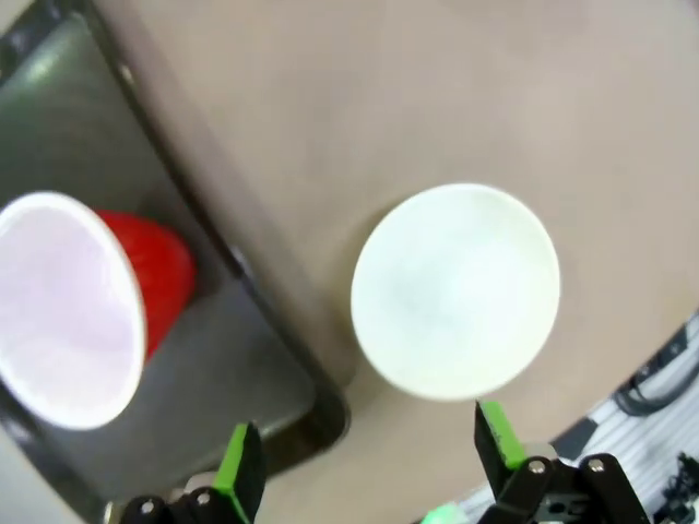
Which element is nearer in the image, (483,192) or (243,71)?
(483,192)

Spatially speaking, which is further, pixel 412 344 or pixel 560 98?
pixel 560 98

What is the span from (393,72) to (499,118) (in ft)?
0.235

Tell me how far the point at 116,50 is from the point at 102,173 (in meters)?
0.085

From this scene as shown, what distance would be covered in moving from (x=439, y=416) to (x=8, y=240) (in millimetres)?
271

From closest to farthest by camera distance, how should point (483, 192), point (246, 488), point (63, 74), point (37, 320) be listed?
point (246, 488) < point (37, 320) < point (483, 192) < point (63, 74)

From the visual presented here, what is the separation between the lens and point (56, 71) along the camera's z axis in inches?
8.09

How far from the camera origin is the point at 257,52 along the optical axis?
0.213m

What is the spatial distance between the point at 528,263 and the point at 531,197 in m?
0.064

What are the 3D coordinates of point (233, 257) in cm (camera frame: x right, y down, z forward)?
(-6.7, -0.6, 22.3)

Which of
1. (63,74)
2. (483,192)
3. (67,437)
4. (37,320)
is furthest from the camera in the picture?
(67,437)

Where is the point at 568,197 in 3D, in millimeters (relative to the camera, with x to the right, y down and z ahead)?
(146, -47, 233)

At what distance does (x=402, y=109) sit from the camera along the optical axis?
22.2 centimetres

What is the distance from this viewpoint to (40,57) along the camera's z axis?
20.2 centimetres

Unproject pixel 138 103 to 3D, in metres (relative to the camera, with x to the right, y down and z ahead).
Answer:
(-0.134, -0.105, 0.212)

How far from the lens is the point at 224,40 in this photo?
0.690 feet

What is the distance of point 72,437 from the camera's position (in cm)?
25.7

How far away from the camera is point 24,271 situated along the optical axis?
4.88 inches

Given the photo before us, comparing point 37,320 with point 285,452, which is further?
point 285,452

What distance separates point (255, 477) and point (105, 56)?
0.267 meters

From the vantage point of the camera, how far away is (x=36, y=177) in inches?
8.62

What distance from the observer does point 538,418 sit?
0.861 feet

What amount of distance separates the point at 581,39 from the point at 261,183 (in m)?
0.244
